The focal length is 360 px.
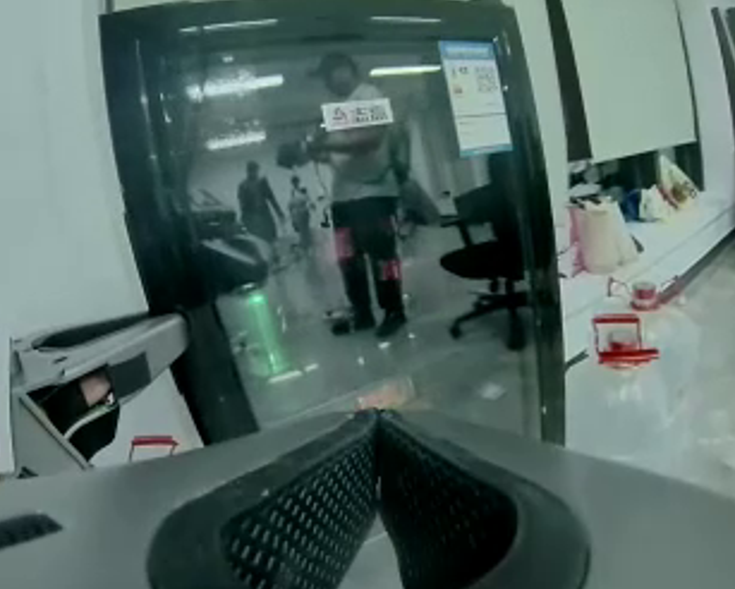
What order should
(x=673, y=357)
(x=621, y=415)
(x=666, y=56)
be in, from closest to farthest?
(x=621, y=415), (x=673, y=357), (x=666, y=56)

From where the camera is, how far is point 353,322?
1.014 ft

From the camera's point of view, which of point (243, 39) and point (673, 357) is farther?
point (673, 357)

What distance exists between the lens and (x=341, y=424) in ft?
0.346

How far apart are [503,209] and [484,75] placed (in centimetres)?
14.3

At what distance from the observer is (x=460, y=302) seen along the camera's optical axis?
357 mm

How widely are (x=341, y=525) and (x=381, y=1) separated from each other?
0.367m

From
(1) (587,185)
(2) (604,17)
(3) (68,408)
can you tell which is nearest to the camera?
(3) (68,408)

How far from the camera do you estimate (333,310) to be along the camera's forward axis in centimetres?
29.7

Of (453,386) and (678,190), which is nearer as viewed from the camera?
(453,386)

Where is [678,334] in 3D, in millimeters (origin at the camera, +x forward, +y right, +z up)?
(811, 846, -137)

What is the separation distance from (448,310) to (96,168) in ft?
2.655

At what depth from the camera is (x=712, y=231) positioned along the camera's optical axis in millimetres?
2011

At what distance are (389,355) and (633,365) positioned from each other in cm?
62.0

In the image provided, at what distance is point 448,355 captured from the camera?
14.29 inches

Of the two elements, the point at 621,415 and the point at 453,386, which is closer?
the point at 453,386

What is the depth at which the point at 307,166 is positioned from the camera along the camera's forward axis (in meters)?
0.268

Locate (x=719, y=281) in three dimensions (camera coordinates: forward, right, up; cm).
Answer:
(191.4, 244.4, -0.1)

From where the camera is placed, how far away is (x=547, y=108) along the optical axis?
135.2 cm

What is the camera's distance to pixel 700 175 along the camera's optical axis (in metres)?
2.288

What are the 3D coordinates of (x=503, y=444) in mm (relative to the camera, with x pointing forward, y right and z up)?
(93, 36, -41)

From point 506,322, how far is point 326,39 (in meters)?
0.334

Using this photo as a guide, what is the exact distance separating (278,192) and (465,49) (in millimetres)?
239
